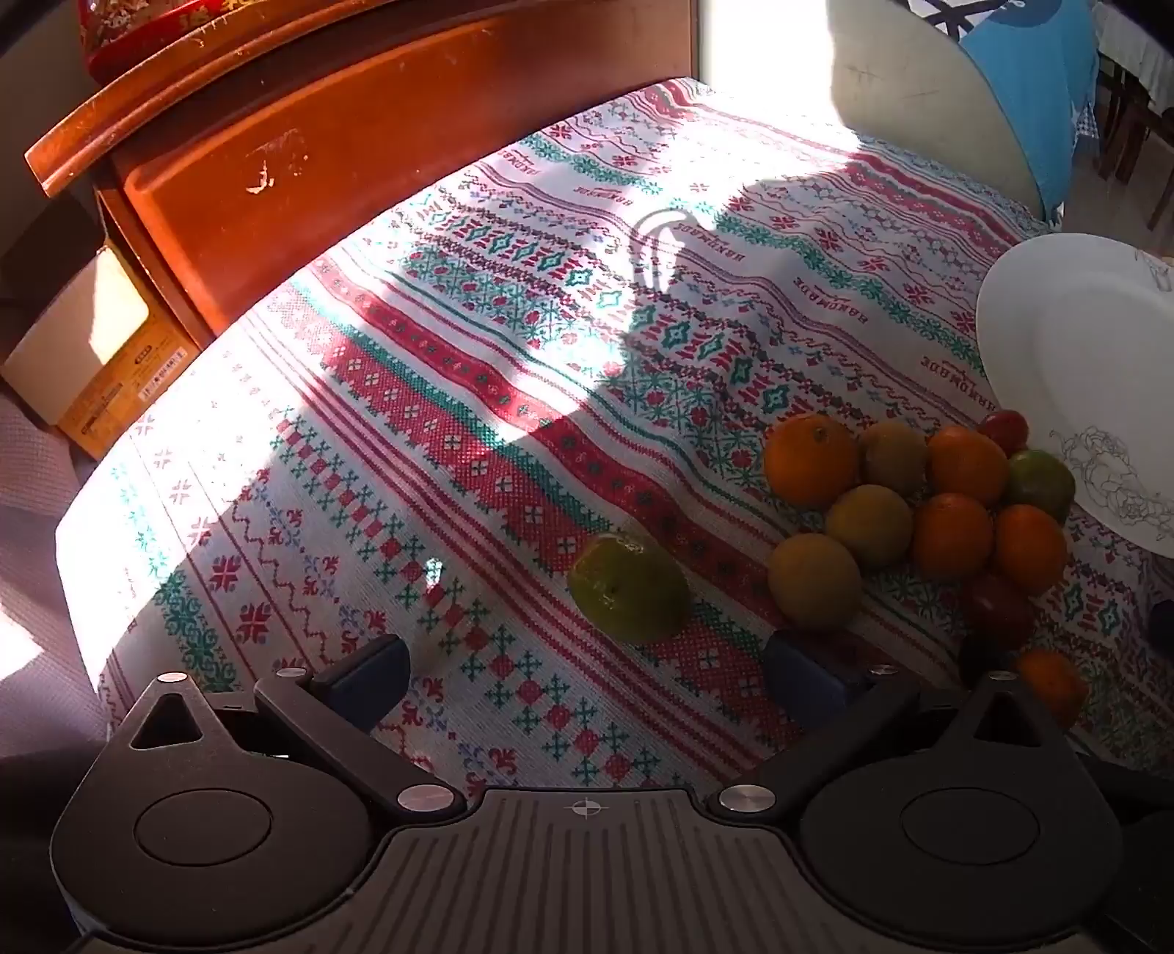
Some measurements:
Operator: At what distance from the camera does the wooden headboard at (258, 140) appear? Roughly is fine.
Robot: 19 centimetres
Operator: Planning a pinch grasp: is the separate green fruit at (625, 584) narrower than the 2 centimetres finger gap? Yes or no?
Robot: No
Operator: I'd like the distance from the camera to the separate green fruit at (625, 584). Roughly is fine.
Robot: 14 centimetres
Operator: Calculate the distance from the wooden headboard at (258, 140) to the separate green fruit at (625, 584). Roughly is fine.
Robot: 27 centimetres
